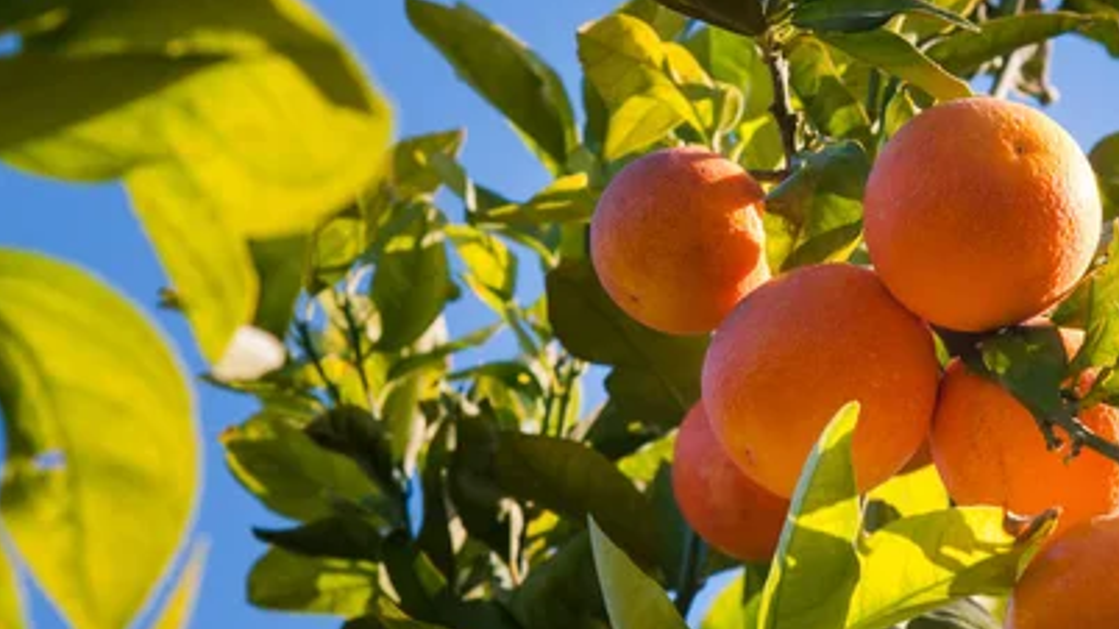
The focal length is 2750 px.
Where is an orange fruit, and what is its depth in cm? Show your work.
Location: (981, 212)
Edges: (869, 249), (1095, 179)
Apparent span = √((1095 − 869)² + (249 − 179)²) = 237 px
True span ≈ 7.4 cm
Distance from the camera = focal length × true span ÷ apparent span = 2750 × 7.4 ÷ 237 = 85.9 cm
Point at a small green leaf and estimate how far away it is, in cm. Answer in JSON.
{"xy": [814, 560], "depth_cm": 81.9}
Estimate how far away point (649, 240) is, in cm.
93.0
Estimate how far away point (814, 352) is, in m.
0.858
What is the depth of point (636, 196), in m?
0.941
